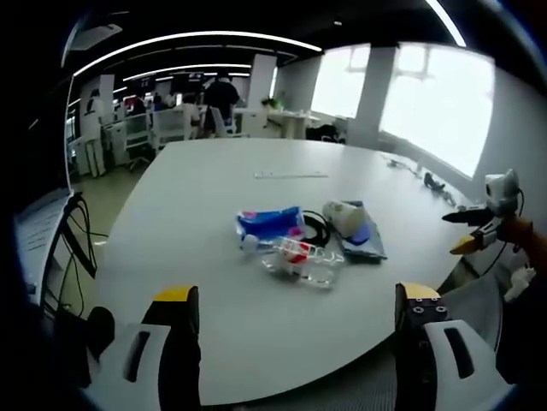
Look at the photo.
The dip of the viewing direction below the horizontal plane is 33°.
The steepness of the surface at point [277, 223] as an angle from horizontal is 61°.
